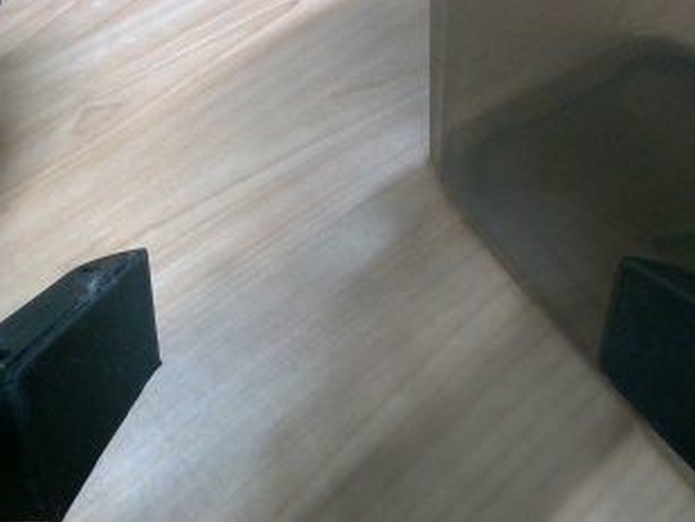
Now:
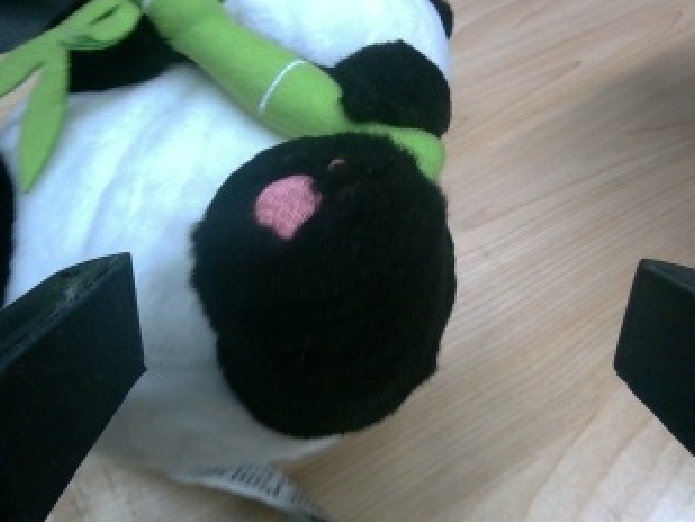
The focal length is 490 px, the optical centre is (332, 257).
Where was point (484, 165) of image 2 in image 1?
[120, 173]
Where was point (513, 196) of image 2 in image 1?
[146, 216]
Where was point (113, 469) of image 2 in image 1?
out of view
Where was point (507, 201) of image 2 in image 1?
[134, 224]
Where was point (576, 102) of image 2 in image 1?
[273, 61]
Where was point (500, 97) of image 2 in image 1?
[173, 69]
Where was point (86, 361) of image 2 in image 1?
on the gripper
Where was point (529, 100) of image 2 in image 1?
[211, 67]
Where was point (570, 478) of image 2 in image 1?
out of view
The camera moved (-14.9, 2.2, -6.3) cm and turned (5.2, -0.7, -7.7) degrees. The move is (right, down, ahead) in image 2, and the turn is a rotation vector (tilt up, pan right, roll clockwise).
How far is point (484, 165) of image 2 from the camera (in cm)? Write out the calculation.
Same point in image 1: (120, 173)
Lens distortion: small
Without the rotation = (120, 173) rotated by (-5.2, 0.7, 7.7) degrees = (140, 192)
Parallax in x = 140 - 484 = -344 px
Pixels from centre = 140 - 332 = -192 px
Depth = (focal length * move right - pixels from centre * move ahead) / parallax = (490 * (-14.9) - (-192) * (-6.3)) / (-344) = (-7301 - 1209.6) / (-344) = -8510.6 / (-344) = 24.7 cm
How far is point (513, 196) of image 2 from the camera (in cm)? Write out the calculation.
Same point in image 1: (146, 216)
Lens distortion: small
Without the rotation = (146, 216) rotated by (-5.2, 0.7, 7.7) degrees = (158, 237)
Parallax in x = 158 - 513 = -355 px
Pixels from centre = 158 - 332 = -174 px
Depth = (focal length * move right - pixels from centre * move ahead) / parallax = (490 * (-14.9) - (-174) * (-6.3)) / (-355) = (-7301 - 1096.2) / (-355) = -8397.2 / (-355) = 23.7 cm
